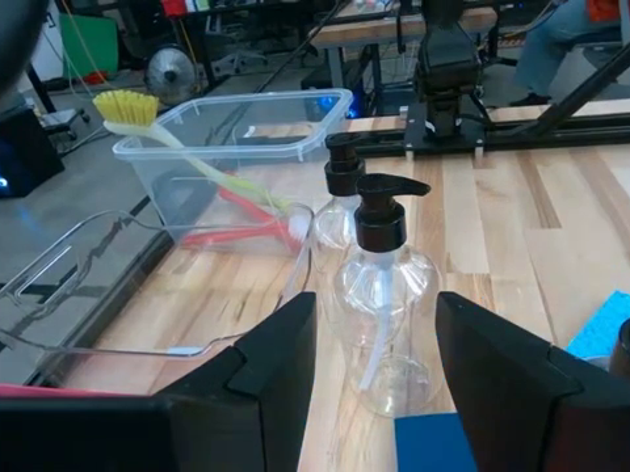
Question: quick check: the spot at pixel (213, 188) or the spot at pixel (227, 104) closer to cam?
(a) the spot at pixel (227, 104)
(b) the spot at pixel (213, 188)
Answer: b

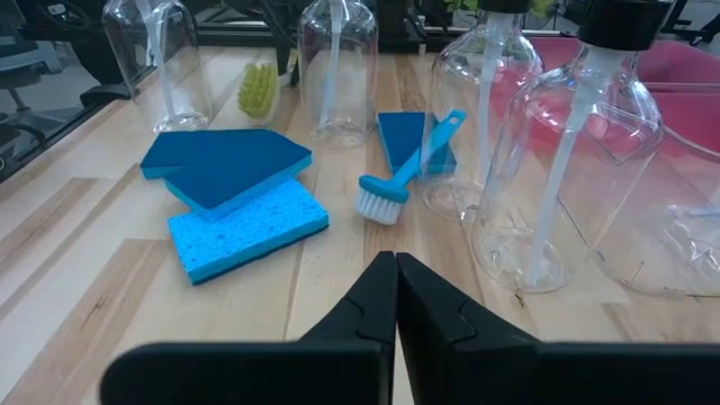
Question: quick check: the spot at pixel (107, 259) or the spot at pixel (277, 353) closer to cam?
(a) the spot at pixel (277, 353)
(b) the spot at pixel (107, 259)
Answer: a

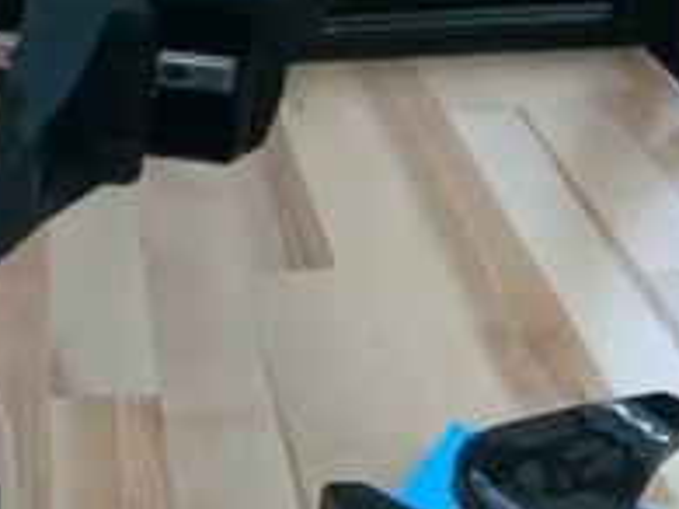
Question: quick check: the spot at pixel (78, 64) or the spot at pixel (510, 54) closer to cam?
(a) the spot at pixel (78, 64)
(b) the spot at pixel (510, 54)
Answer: a

